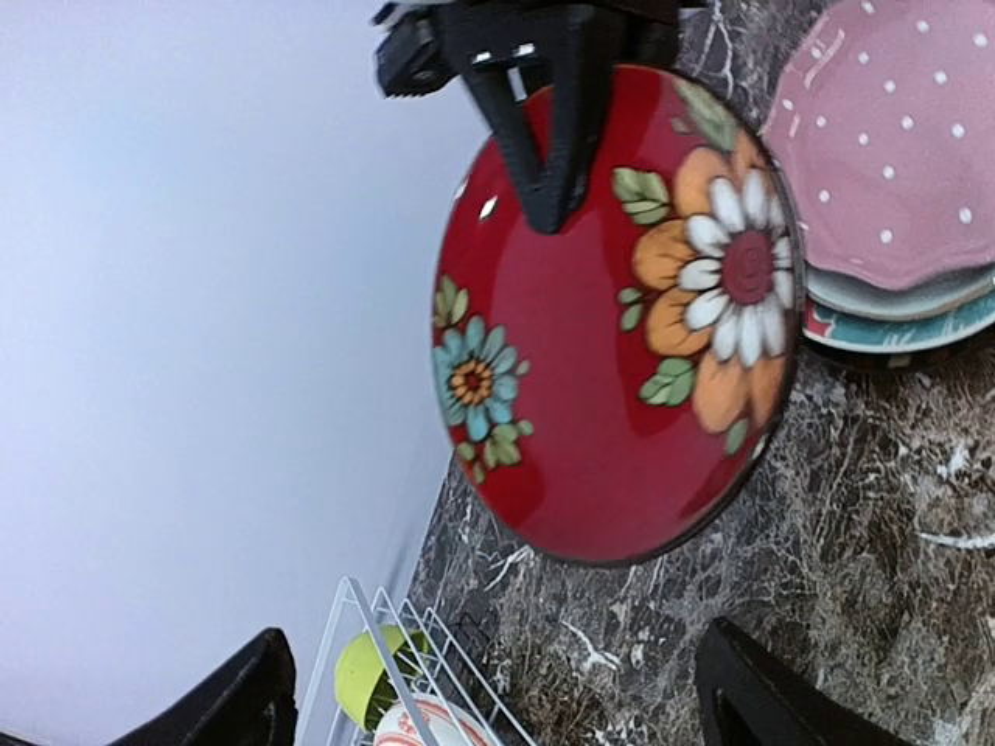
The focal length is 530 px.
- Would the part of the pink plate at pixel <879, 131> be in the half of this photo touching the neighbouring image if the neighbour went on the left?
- no
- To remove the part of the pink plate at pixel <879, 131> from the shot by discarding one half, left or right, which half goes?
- right
